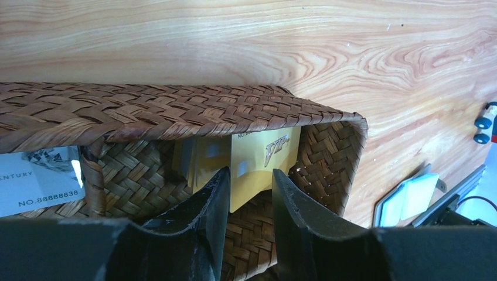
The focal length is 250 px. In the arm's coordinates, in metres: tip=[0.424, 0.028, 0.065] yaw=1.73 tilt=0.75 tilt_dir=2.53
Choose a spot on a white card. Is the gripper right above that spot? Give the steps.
White card: pixel (40, 174)
Going straight down, the gripper lands at: (243, 167)
Gap right in the picture ≈ -0.100 m
Gap up in the picture ≈ 0.008 m, after correcting for the viewing angle (in raw pixels, the point is below the landing spot)
Picture right, in the arm's axes = (cos(yaw), sin(yaw)) = (cos(1.73), sin(1.73)) = (-0.159, 0.987)
Picture up, in the arm's axes = (-sin(yaw), cos(yaw)) = (-0.987, -0.159)
Move = gap right * picture right + gap up * picture up = -0.100 * (-0.159, 0.987) + 0.008 * (-0.987, -0.159) = (0.008, -0.100) m
Goal = tip + move = (0.424, 0.028) + (0.008, -0.100) = (0.432, -0.072) m
Length of the move = sqrt(0.008^2 + (-0.100)^2) = 0.100 m
Lined up (within 0.02 m)? 0.100 >= 0.02, so no
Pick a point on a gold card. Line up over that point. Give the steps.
Gold card: pixel (264, 149)
Going straight down, the gripper lands at: (243, 167)
Gap right in the picture ≈ 0.018 m
Gap up in the picture ≈ 0.006 m
Picture right, in the arm's axes = (cos(yaw), sin(yaw)) = (cos(1.73), sin(1.73)) = (-0.159, 0.987)
Picture up, in the arm's axes = (-sin(yaw), cos(yaw)) = (-0.987, -0.159)
Move = gap right * picture right + gap up * picture up = 0.018 * (-0.159, 0.987) + 0.006 * (-0.987, -0.159) = (-0.009, 0.017) m
Goal = tip + move = (0.424, 0.028) + (-0.009, 0.017) = (0.415, 0.045) m
Length of the move = sqrt((-0.009)^2 + 0.017^2) = 0.019 m
Lined up to begin with (within 0.02 m)? 0.019 < 0.02, so yes
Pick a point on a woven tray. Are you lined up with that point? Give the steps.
Woven tray: pixel (125, 120)
Going straight down, the gripper lands at: (243, 167)
Gap right in the picture ≈ -0.063 m
Gap up in the picture ≈ 0.045 m
Picture right, in the arm's axes = (cos(yaw), sin(yaw)) = (cos(1.73), sin(1.73)) = (-0.159, 0.987)
Picture up, in the arm's axes = (-sin(yaw), cos(yaw)) = (-0.987, -0.159)
Move = gap right * picture right + gap up * picture up = -0.063 * (-0.159, 0.987) + 0.045 * (-0.987, -0.159) = (-0.034, -0.069) m
Goal = tip + move = (0.424, 0.028) + (-0.034, -0.069) = (0.390, -0.041) m
Length of the move = sqrt((-0.034)^2 + (-0.069)^2) = 0.077 m
Lined up (within 0.02 m)? 0.077 >= 0.02, so no
